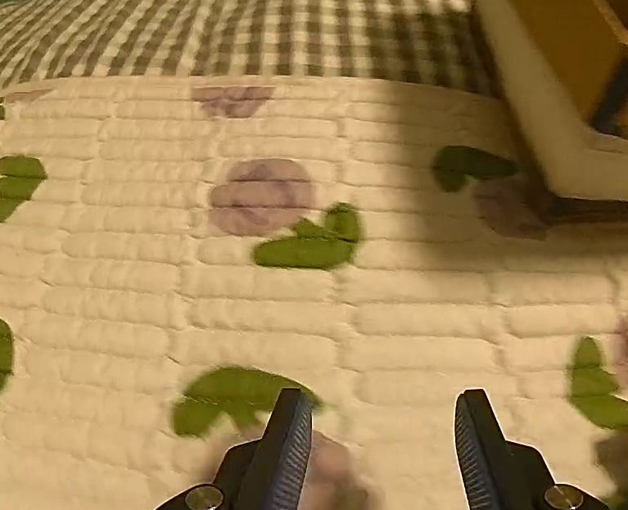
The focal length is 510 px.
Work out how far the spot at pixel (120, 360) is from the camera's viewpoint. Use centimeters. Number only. 18.1
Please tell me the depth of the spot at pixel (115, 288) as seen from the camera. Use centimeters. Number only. 20.0
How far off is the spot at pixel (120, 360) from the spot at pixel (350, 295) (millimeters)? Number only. 95
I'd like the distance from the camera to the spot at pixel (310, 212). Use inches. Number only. 8.8
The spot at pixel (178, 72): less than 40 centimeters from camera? yep
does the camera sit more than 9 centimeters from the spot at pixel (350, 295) yep
